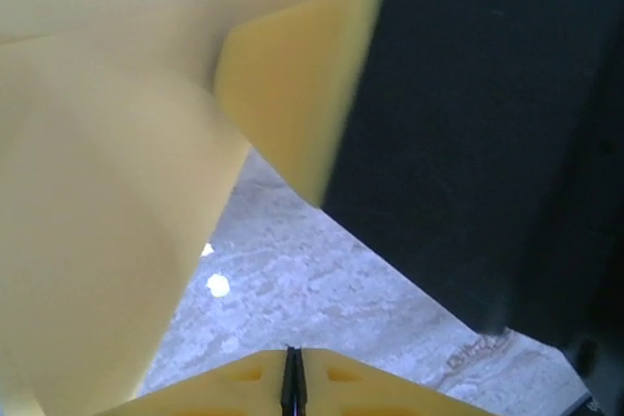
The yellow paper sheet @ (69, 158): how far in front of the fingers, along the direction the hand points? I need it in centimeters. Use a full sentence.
Moving straight along its axis, the tool tip reaches the level of the yellow paper sheet @ (69, 158) after 1.7 cm.
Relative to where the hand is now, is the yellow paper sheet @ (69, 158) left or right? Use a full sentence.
To line up with the yellow paper sheet @ (69, 158), the gripper must shift left.
